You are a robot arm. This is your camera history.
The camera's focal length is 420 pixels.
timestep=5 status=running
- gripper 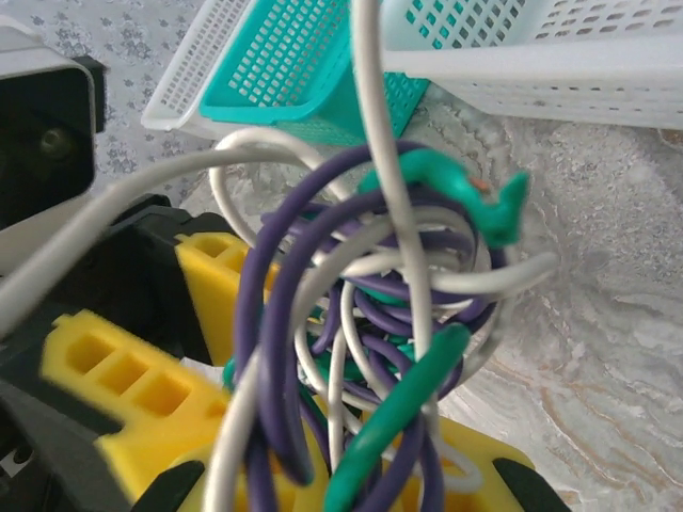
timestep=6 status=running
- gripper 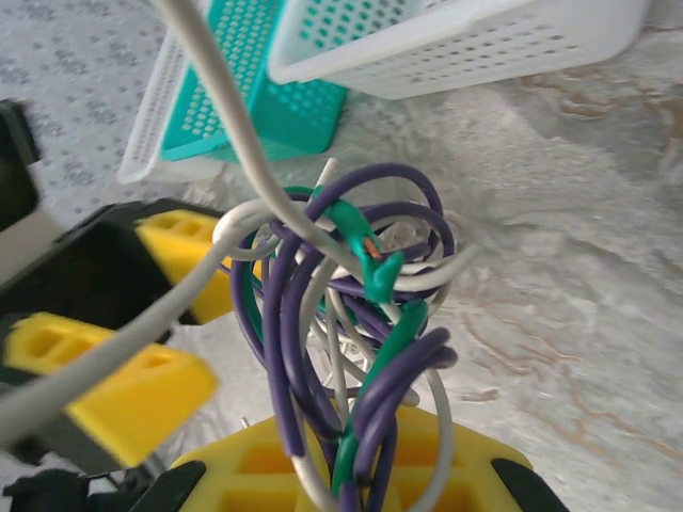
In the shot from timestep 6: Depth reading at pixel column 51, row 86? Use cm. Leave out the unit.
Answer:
68
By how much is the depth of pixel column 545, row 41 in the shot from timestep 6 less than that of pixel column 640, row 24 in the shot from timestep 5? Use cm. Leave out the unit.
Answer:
5
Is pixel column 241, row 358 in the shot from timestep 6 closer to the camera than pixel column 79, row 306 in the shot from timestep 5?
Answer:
no
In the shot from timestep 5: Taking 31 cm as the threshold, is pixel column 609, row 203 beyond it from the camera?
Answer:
no
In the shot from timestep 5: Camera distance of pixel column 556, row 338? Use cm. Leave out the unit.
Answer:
23
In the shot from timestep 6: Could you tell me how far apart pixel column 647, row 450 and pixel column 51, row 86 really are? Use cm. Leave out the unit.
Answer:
86
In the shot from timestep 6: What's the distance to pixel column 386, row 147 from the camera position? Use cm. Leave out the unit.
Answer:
36
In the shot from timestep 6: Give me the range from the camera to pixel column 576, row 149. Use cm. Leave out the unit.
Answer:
23
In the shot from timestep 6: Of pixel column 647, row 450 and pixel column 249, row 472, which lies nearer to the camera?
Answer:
pixel column 249, row 472
